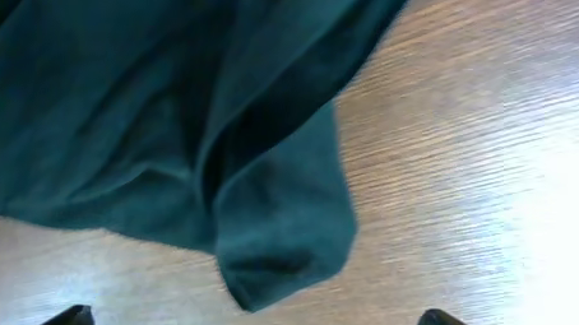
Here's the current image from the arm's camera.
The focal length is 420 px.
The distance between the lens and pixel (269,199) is 0.20 metres.
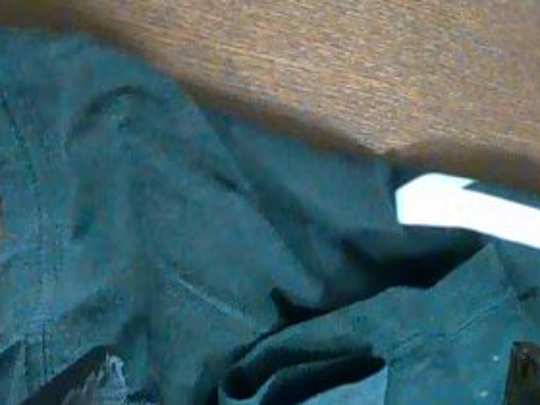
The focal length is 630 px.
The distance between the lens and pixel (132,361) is 0.20 metres.
